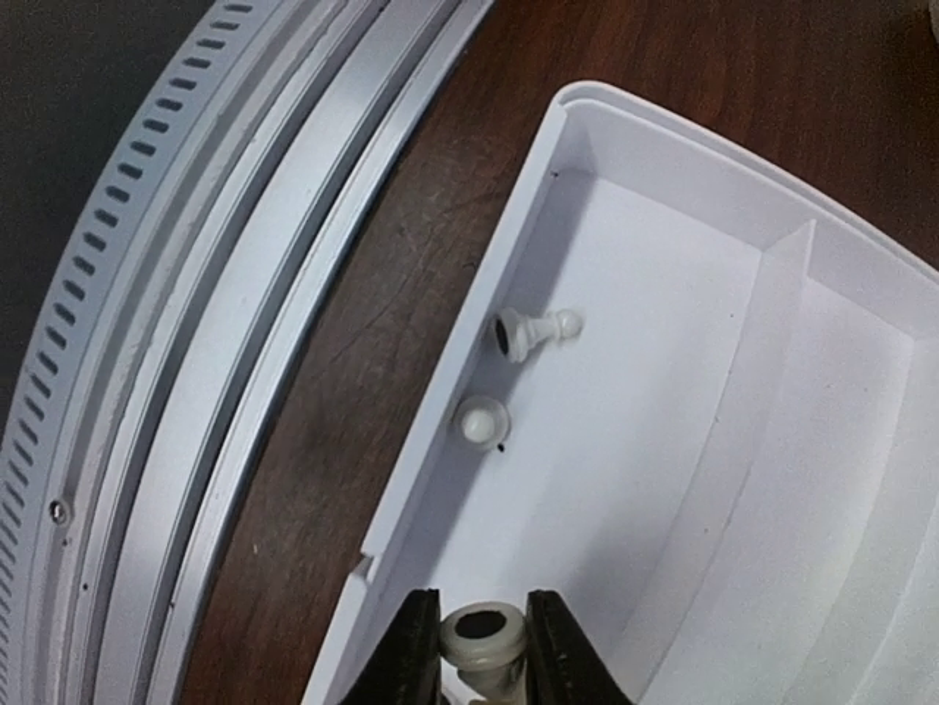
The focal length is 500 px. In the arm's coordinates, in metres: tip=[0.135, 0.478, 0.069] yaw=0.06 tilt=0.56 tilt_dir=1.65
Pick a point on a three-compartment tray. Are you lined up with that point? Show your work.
Three-compartment tray: pixel (715, 470)
Where the gripper would land: (485, 615)
Offset right in the image: about 0.069 m
Offset up in the image: about 0.024 m
Image right, in the arm's axes = (cos(yaw), sin(yaw)) = (cos(0.06), sin(0.06)) = (0.998, 0.060)
Image up, in the arm's axes = (-sin(yaw), cos(yaw)) = (-0.060, 0.998)
Move = offset right * image right + offset up * image up = 0.069 * (0.998, 0.060) + 0.024 * (-0.060, 0.998) = (0.067, 0.028) m
New position = tip + move = (0.135, 0.478) + (0.067, 0.028) = (0.202, 0.506) m
Distance to move = sqrt(0.067^2 + 0.028^2) = 0.073 m
Lined up (within 0.02 m)? 0.073 >= 0.02, so no
